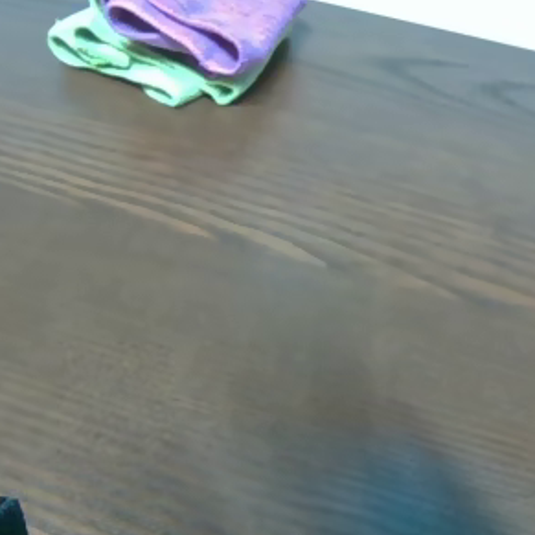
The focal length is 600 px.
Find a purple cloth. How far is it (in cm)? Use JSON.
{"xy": [221, 24], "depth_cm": 37.5}
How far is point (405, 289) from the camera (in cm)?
31.5
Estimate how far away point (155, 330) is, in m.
0.28
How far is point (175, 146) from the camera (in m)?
0.37
